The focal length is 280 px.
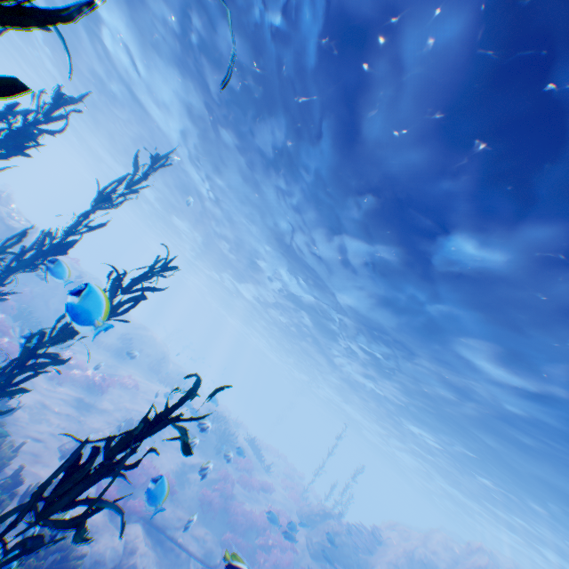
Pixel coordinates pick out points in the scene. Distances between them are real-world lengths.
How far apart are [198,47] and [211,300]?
5989cm

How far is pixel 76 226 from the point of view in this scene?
6.60 m

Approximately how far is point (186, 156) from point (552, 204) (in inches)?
662

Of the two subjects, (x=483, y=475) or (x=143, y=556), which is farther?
(x=483, y=475)

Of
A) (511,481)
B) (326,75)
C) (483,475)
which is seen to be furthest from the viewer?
(483,475)

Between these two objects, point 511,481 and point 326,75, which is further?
point 511,481

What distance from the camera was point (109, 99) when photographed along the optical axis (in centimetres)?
1880

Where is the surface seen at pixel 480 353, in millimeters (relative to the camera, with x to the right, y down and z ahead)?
(7359, 2586, 10680)

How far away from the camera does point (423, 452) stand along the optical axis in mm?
27875

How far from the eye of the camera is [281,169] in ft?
36.6

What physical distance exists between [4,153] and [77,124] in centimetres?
3462

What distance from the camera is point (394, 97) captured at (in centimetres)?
635

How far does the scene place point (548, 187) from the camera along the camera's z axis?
18.2ft

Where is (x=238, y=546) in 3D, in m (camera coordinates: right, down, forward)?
(-2.24, 12.81, 13.92)

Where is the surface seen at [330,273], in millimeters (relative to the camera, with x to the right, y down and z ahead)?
(2344, -569, 14562)

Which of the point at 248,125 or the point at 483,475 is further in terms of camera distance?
the point at 483,475

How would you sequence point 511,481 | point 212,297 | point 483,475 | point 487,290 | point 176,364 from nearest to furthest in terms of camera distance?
point 487,290 → point 511,481 → point 483,475 → point 176,364 → point 212,297

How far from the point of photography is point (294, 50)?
7.21 metres

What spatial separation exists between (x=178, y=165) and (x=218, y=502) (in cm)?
1996

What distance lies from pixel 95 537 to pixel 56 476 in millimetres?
8577

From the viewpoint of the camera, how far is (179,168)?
18984mm

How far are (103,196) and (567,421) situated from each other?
16.1 m

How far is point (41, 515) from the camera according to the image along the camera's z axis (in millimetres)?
2170
